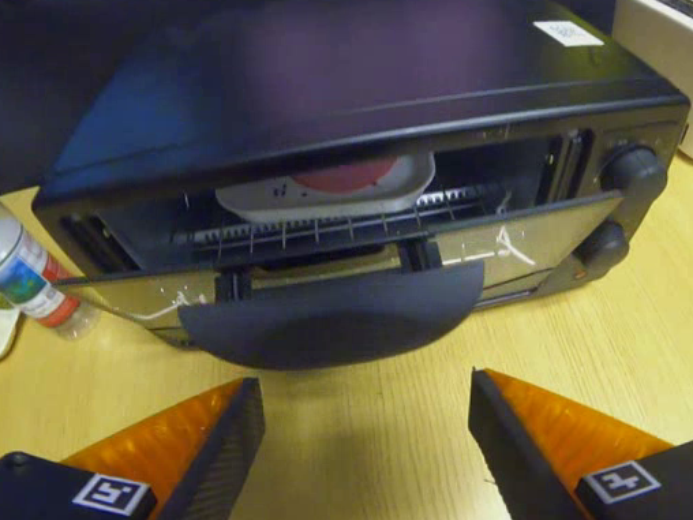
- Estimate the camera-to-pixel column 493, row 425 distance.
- Approx. 12.3cm.
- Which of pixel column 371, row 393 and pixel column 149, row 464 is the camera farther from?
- Pixel column 371, row 393.
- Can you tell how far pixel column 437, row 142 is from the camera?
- Approx. 16.1cm.
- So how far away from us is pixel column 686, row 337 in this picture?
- Approx. 24.4cm.
